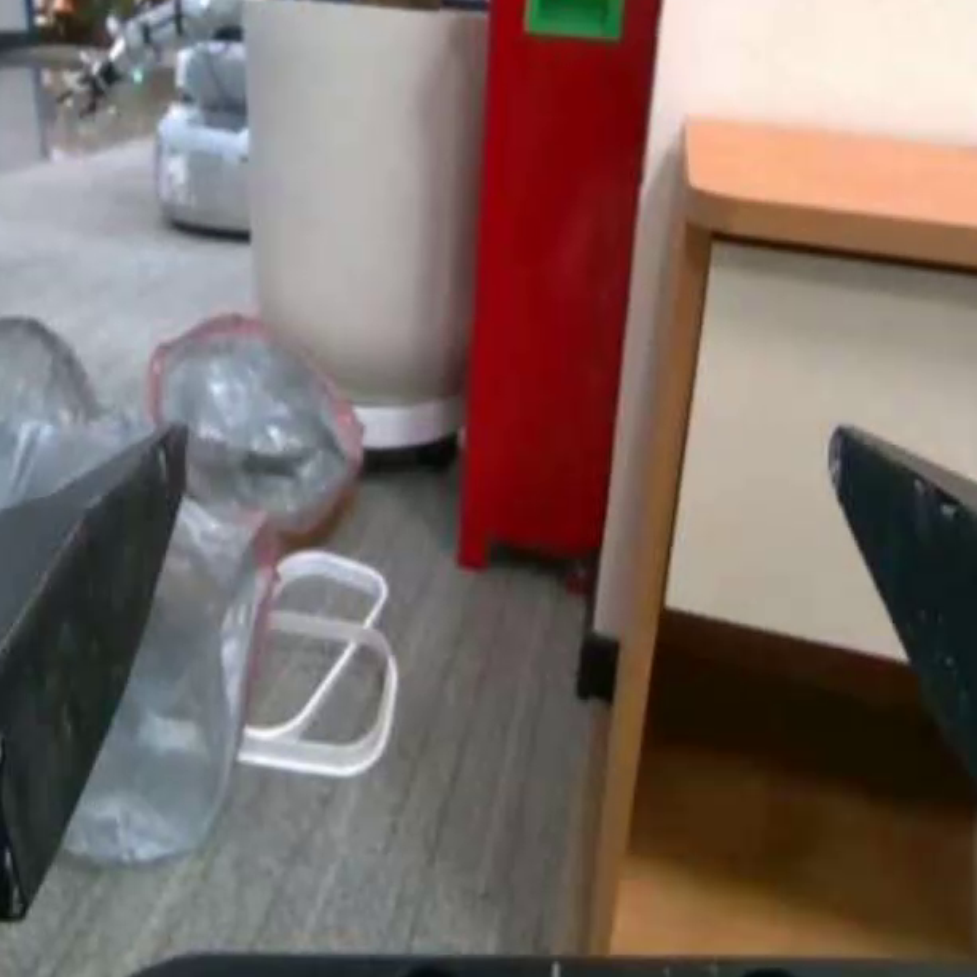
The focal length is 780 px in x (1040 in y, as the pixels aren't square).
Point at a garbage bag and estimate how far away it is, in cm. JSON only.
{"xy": [276, 437], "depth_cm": 92.2}
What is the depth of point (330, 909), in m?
0.591
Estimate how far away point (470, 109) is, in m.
0.966
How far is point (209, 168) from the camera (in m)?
2.053
